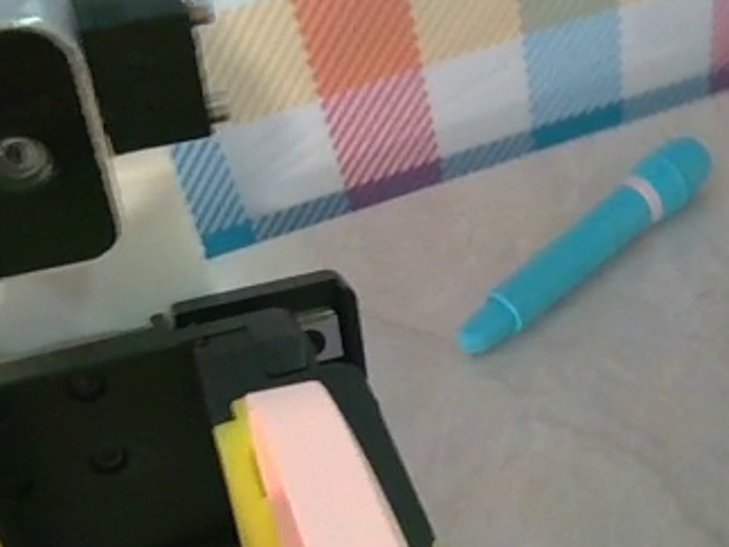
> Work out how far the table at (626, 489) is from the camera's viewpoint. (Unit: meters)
0.463 m.
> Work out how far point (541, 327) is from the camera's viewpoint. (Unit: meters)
0.577 m.
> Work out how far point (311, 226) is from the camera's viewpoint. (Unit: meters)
0.800 m.
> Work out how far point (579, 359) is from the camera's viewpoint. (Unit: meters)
0.547 m.
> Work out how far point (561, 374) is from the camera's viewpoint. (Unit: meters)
0.540 m.
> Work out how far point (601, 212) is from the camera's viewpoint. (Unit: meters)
0.602 m.
